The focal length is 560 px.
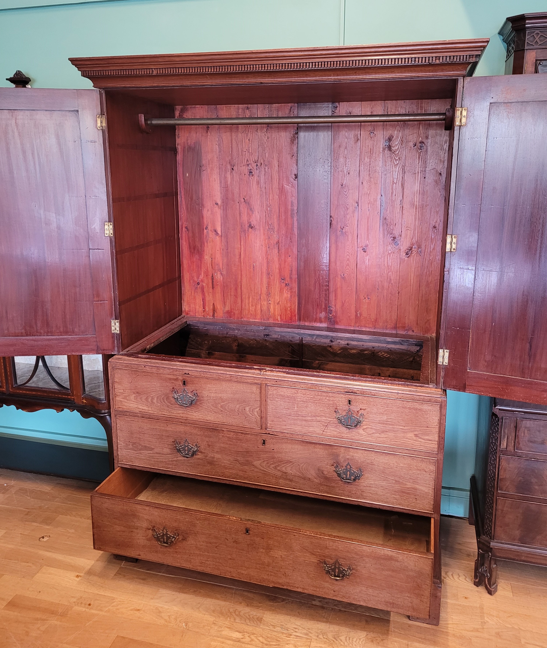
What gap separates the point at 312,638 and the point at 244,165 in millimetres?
1782

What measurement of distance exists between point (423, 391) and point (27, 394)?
1720 mm

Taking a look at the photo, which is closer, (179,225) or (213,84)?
(213,84)

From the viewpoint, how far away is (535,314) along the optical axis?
1.63 m

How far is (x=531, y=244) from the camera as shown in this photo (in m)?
1.60

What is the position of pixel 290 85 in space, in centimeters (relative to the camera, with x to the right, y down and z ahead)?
(5, -76, 180)

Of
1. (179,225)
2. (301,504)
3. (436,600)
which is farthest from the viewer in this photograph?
(179,225)

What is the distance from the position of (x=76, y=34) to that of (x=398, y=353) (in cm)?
193

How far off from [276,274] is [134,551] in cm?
122

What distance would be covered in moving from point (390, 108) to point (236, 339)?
1.11 meters

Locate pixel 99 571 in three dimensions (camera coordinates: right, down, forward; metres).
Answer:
(-0.66, 0.94, 2.14)

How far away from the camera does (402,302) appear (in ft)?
7.55

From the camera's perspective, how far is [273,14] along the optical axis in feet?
7.19

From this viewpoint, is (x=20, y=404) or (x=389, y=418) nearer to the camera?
(x=389, y=418)

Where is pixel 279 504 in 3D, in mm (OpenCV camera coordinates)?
(24, 671, 2090)

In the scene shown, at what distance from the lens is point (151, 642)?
5.92 feet

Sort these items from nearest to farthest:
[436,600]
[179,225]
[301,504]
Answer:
[436,600]
[301,504]
[179,225]

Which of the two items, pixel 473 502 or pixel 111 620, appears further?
pixel 473 502

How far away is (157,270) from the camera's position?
2346mm

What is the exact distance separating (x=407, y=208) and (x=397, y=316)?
436 millimetres

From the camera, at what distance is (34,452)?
111 inches

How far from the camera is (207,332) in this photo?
97.5 inches

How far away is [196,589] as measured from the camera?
6.73 ft
